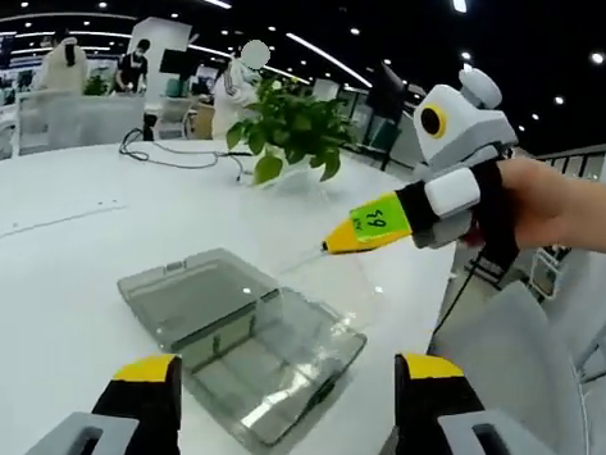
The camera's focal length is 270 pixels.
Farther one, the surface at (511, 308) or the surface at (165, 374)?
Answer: surface at (511, 308)
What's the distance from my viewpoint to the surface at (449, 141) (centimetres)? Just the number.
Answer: 17.8
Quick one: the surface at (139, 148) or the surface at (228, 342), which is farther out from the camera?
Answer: surface at (139, 148)
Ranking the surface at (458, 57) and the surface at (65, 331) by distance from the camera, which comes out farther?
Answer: surface at (458, 57)
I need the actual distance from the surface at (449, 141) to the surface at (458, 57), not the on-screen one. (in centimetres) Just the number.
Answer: 467.9
